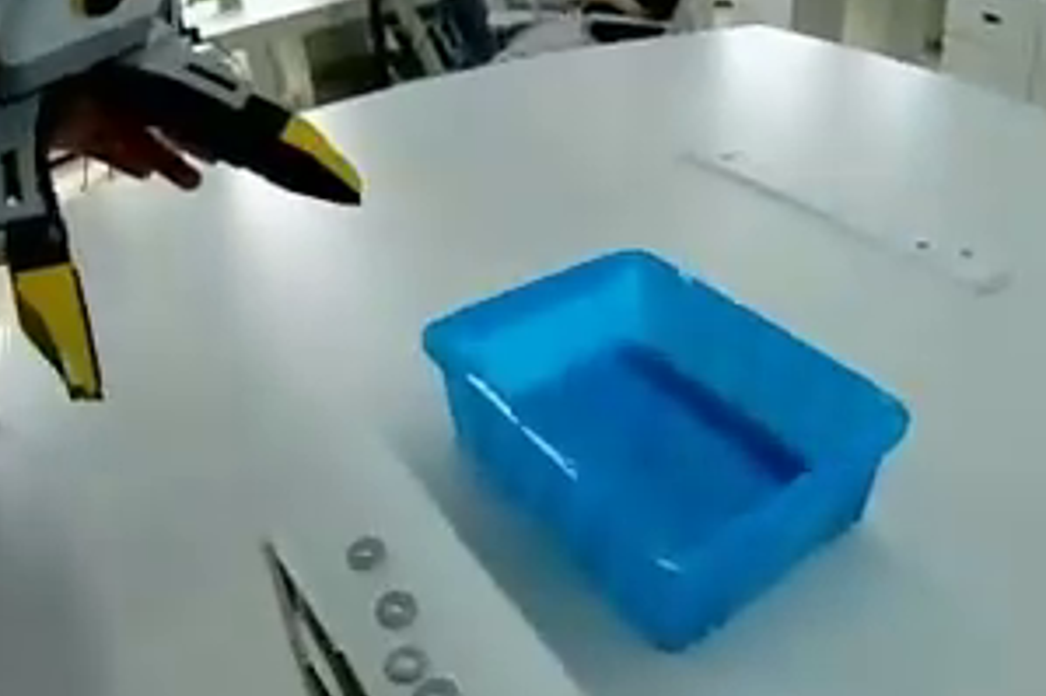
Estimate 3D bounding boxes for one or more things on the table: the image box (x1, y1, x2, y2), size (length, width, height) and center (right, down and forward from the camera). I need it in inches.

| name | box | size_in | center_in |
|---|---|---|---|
| blue plastic bin | [423, 252, 910, 651] | [6.8, 5.1, 2.1] | [2.1, 1.1, 11.5] |

